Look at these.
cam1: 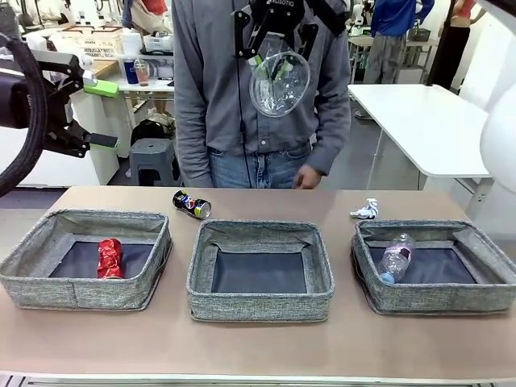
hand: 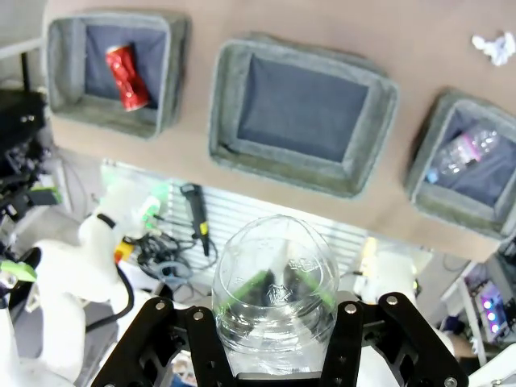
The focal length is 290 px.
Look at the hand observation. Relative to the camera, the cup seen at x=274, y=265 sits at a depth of 12.1 cm.
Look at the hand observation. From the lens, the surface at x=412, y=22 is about 37.6 cm away.
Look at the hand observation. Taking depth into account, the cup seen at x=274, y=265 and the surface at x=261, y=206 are 70.6 cm apart.
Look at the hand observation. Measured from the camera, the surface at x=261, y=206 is 82.8 cm away.
